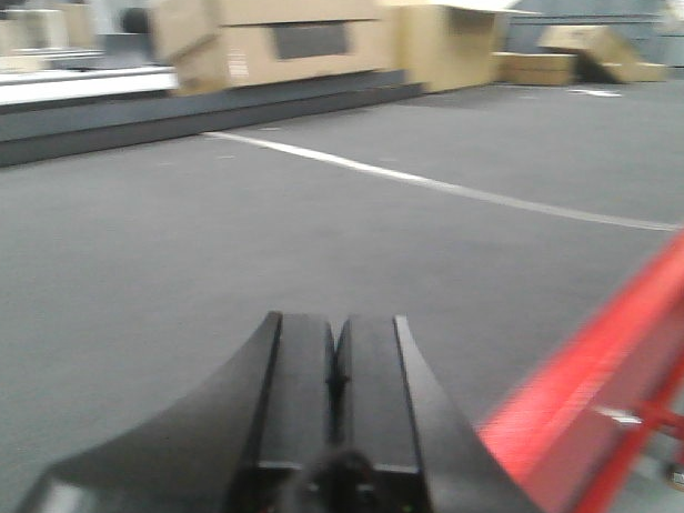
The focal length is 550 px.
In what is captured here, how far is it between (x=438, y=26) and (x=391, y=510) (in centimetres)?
158.3

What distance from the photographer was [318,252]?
1.787 feet

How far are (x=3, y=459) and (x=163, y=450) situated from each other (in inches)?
11.75

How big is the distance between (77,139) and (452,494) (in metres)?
1.062

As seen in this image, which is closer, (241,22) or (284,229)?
(284,229)

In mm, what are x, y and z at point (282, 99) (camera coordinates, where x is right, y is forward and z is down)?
(-132, 1205, -349)

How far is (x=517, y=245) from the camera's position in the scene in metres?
0.551

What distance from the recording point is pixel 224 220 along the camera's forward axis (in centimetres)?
61.5

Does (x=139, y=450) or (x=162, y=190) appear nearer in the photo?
(x=139, y=450)

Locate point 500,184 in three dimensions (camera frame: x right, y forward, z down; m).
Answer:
(0.211, 0.740, -0.096)

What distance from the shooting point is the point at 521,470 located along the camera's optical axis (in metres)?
0.280

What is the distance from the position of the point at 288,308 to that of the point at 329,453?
0.379 m

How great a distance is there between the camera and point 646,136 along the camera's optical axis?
3.268ft

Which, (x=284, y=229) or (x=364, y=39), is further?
(x=364, y=39)

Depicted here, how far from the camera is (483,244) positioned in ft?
1.809

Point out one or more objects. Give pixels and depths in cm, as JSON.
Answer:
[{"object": "dark mat", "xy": [150, 247], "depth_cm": 54.4}]

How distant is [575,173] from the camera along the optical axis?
0.787 metres

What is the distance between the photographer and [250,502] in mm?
75
